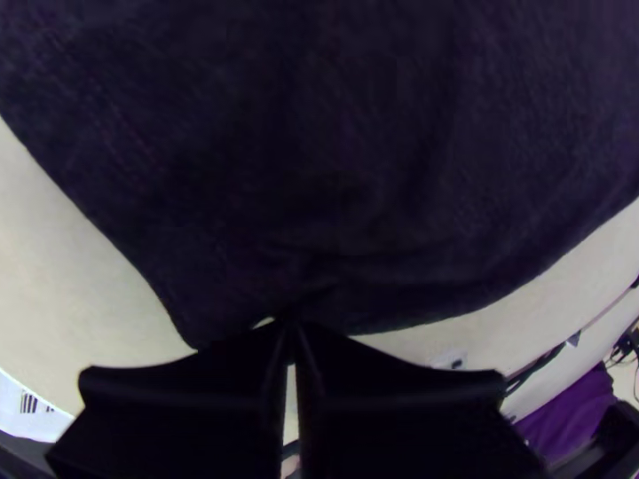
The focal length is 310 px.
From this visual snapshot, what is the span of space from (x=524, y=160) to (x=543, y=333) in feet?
0.569

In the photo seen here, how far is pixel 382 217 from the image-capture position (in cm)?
9.2

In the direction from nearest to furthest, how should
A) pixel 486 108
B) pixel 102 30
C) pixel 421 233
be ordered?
pixel 102 30, pixel 486 108, pixel 421 233

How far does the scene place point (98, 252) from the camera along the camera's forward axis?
8.2 centimetres

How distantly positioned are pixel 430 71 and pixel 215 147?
0.195ft

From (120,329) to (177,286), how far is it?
0.048 metres

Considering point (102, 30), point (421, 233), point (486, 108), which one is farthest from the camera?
point (421, 233)

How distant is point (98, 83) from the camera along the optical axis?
2.11 inches

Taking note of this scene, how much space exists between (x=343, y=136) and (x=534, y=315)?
0.580 feet

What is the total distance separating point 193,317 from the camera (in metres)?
0.096

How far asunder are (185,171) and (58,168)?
40 millimetres

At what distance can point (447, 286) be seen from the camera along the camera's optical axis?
0.116m

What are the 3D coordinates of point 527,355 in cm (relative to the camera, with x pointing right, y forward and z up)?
(18.2, 20.5, -9.7)

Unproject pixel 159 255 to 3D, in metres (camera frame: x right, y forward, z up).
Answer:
(-0.048, 0.084, -0.005)

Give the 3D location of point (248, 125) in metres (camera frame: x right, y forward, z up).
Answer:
(-0.017, 0.069, 0.028)

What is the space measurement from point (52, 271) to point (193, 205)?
0.069 m

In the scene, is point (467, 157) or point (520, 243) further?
point (520, 243)

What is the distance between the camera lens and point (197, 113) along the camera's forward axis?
2.53 inches

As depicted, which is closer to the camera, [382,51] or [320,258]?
[382,51]

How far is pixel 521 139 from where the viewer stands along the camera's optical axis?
8.3 centimetres

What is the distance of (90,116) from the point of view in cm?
5.7

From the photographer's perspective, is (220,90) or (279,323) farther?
(279,323)

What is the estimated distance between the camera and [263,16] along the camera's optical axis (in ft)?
0.177
